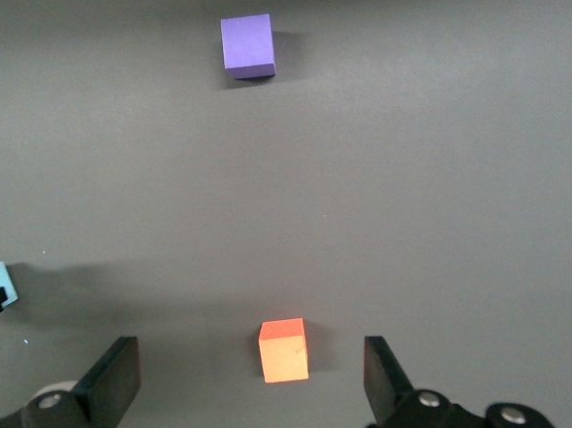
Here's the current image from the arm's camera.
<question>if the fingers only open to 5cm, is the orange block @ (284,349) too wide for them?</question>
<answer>yep</answer>
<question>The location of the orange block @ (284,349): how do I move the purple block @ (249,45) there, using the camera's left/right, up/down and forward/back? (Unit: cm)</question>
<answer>4.4cm to the right, then 39.0cm down, then 4.6cm forward</answer>
